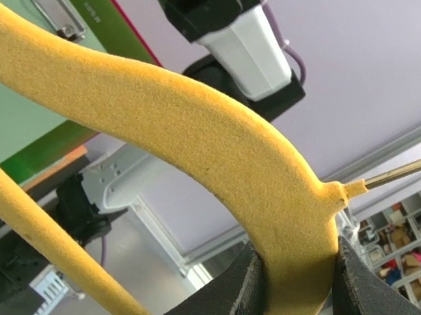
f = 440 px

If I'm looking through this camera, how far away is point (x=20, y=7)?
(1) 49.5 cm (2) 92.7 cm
1
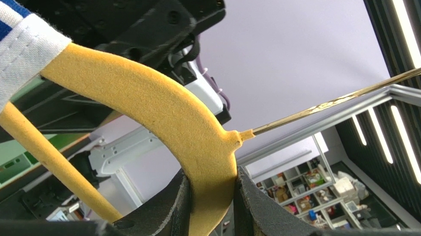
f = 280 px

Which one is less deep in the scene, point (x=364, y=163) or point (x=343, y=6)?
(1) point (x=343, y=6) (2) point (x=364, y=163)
1
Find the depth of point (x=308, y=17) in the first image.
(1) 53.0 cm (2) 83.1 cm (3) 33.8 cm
2
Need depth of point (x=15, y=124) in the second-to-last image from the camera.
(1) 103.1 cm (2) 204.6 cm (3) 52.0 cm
3
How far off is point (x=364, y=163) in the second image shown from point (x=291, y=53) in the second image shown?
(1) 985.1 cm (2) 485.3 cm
2
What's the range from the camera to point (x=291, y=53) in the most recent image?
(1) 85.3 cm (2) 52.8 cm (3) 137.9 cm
1
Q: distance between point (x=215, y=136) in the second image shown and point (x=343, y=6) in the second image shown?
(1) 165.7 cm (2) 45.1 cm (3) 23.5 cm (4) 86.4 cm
4
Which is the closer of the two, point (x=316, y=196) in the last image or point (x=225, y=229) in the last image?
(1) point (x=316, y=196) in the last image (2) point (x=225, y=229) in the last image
2
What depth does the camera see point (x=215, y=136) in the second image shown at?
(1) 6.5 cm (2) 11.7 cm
2
